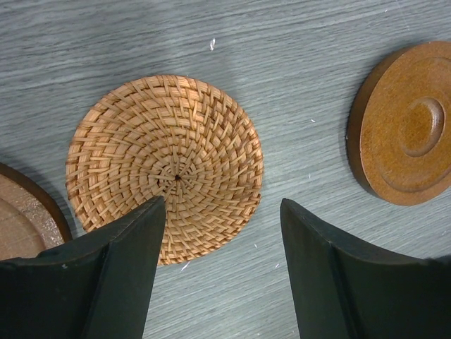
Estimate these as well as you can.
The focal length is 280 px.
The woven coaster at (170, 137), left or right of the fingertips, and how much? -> left by 27 mm
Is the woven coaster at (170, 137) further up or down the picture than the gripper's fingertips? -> up
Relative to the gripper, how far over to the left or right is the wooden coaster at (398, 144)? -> right by 118 mm
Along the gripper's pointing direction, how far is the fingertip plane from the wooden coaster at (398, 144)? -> 49 mm
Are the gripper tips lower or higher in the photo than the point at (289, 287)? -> higher
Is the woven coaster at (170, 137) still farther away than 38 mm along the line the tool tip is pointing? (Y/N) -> N
